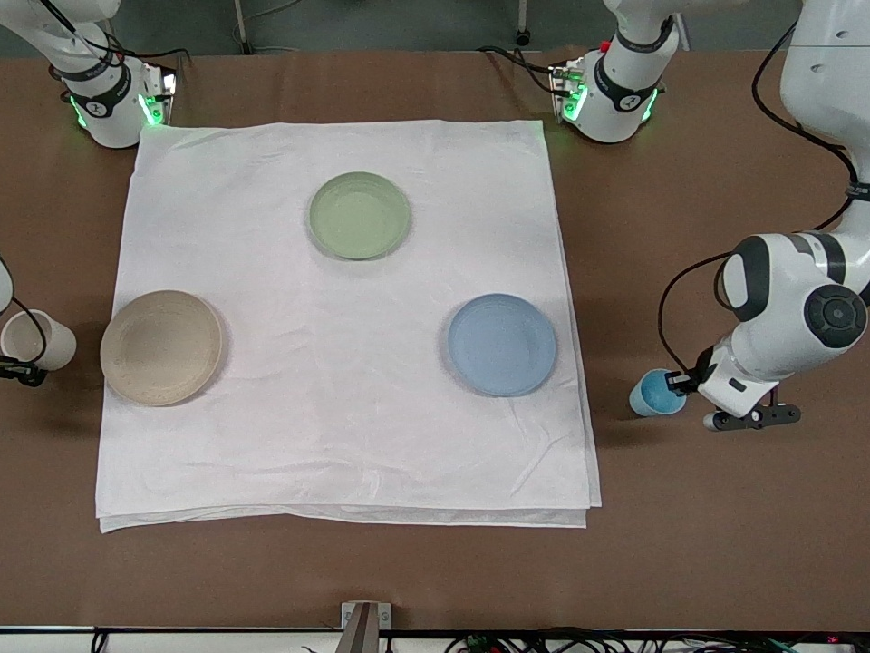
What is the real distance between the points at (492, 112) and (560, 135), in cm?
15.5
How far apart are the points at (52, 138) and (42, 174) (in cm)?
9.1
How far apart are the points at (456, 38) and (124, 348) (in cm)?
197.2
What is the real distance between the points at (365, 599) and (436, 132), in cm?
92.4
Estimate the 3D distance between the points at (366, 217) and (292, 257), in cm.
17.1
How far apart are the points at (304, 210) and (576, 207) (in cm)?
55.3
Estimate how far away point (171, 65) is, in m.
1.362
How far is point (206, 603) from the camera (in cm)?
97.5
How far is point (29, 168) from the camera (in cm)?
128.3
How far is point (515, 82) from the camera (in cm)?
134.1
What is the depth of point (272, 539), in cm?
101.0
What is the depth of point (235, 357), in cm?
111.4
